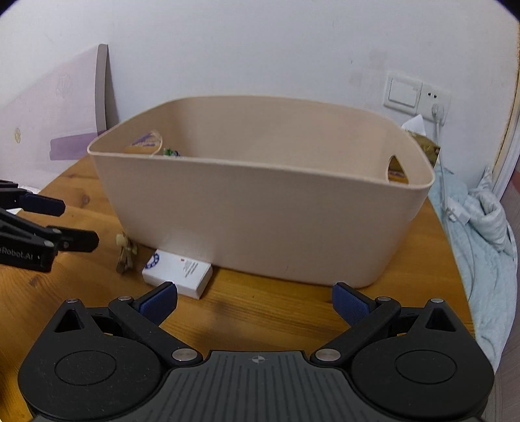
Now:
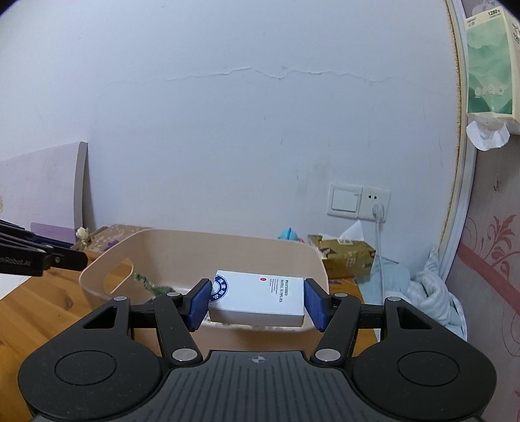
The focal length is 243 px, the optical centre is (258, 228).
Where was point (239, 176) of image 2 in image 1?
[284, 56]
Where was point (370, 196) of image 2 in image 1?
[429, 94]
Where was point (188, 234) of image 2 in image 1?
[231, 100]
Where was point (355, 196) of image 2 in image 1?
[414, 91]
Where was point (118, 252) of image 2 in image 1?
[142, 122]
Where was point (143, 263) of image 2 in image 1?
[173, 135]
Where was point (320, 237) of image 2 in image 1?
hidden
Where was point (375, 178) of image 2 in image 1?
[435, 76]
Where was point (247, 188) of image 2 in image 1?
[294, 69]
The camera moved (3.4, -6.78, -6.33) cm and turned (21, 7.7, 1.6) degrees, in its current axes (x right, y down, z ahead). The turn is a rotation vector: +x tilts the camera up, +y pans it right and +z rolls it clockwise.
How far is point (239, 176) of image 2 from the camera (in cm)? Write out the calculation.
Match in image 1: (284, 56)
Lens distortion: too large to triangulate
Depth ≈ 63.3 cm
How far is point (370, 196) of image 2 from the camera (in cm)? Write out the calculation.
Match in image 1: (429, 94)
Lens distortion: too large to triangulate
Depth ≈ 59.9 cm
